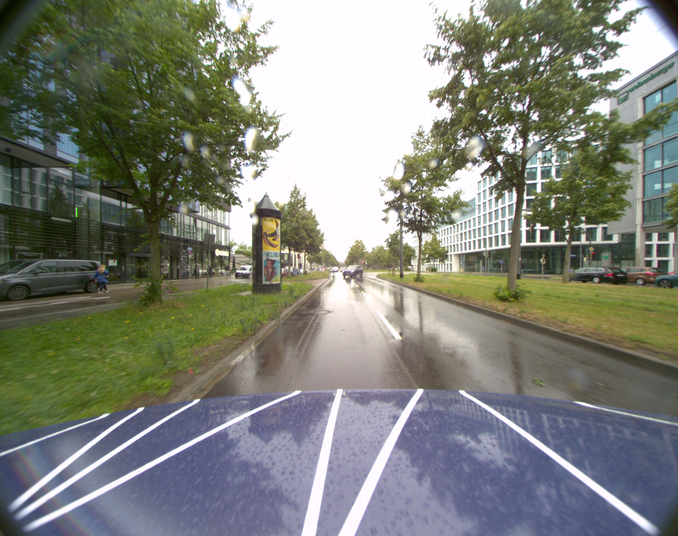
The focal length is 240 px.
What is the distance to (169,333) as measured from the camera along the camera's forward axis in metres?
5.33

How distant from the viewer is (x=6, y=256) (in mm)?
14031

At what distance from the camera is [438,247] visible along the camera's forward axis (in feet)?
232

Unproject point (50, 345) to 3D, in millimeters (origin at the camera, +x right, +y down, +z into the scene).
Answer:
(-5684, 1470, 4663)

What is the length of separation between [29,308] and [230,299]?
779cm

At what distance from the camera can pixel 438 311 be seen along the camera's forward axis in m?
8.34

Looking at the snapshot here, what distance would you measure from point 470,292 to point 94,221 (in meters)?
27.9

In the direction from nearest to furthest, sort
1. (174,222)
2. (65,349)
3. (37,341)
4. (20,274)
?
(65,349) → (37,341) → (174,222) → (20,274)

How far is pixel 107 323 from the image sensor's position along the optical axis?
6227mm

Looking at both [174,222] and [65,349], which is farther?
[174,222]

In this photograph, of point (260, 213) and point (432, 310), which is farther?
point (260, 213)

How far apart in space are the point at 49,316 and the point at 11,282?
4.78 meters

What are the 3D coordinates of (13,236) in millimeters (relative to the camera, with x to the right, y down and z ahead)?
(-19049, -1987, 13892)

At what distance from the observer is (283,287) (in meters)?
15.1

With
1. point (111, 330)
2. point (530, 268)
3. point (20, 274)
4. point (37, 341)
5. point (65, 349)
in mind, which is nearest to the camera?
point (65, 349)

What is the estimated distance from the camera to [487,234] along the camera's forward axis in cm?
6630

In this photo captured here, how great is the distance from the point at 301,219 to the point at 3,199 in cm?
2044

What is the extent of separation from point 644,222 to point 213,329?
5215 cm

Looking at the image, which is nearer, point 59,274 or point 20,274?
point 20,274

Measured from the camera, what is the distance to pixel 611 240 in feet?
161

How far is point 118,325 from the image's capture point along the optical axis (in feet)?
20.3

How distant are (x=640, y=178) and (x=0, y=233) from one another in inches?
2504

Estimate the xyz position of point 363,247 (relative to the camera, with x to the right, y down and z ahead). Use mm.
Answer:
(6917, -6942, 72095)
